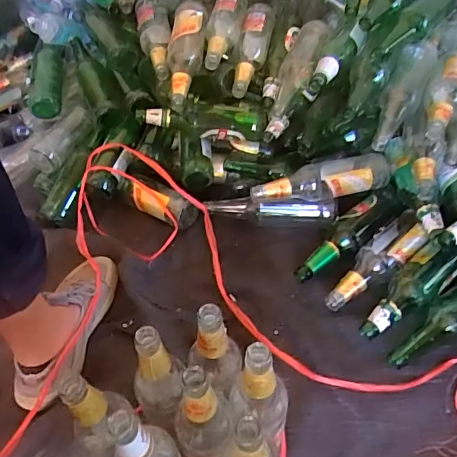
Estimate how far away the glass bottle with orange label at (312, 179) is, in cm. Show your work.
Opposite edges: (250, 192), (390, 169)
Actual size ≈ 26.8 cm
Size in the image = √((390 - 250)² + (192 - 169)²) = 142 px
Focal length ≈ 460 px
Depth = focal length × actual size / size in the image = 460 × 26.8 / 142 = 86.8 cm
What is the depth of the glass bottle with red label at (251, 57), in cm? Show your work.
Opposite edges: (263, 3), (240, 99)
Actual size ≈ 20.5 cm
Size in the image = √((263 - 240)² + (99 - 3)²) = 99 px
Depth = focal length × actual size / size in the image = 460 × 20.5 / 99 = 95.3 cm
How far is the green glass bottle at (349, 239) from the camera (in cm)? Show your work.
Opposite edges: (295, 273), (397, 196)
Actual size ≈ 23.7 cm
Size in the image = √((397 - 295)² + (273 - 196)²) = 128 px
Depth = focal length × actual size / size in the image = 460 × 23.7 / 128 = 85.2 cm
